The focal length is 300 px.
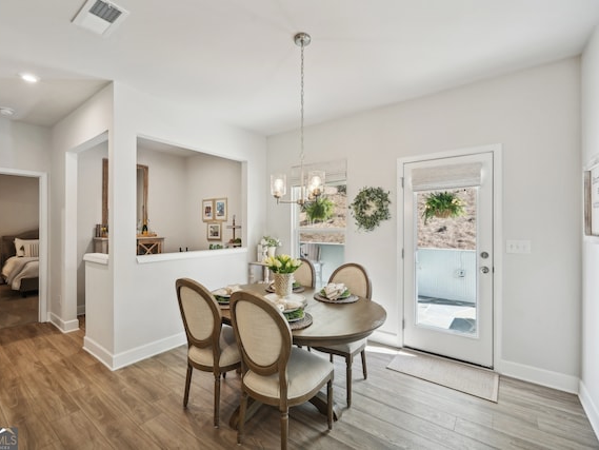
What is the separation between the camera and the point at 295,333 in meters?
1.73

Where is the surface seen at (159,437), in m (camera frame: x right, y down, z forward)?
(-0.90, 1.36, 1.90)

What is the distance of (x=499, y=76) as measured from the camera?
9.28ft

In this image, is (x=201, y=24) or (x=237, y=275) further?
(x=237, y=275)

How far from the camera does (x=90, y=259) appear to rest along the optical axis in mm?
3175

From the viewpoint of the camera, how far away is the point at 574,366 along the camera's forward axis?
8.36ft

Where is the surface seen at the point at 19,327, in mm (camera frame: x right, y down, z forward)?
(-3666, 1337, 3812)

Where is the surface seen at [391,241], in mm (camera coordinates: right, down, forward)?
(1023, 190, 3444)

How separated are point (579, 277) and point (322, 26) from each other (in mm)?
2792

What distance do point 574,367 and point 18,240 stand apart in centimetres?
885

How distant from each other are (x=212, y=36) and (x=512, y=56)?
2.38 meters

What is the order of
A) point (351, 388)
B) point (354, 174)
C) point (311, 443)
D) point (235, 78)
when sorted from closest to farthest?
1. point (311, 443)
2. point (351, 388)
3. point (235, 78)
4. point (354, 174)

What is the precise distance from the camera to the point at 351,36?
7.28ft

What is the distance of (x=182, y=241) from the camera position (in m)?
5.62

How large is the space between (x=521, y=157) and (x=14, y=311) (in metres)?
6.79

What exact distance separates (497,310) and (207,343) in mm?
2563

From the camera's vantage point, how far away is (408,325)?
10.9 ft

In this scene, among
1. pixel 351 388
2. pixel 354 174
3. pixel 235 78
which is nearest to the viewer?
pixel 351 388

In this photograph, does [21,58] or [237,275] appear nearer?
[21,58]

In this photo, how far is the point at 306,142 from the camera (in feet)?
13.6

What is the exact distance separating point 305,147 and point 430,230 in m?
1.94

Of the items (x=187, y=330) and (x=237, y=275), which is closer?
(x=187, y=330)

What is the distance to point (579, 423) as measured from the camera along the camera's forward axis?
2.15m
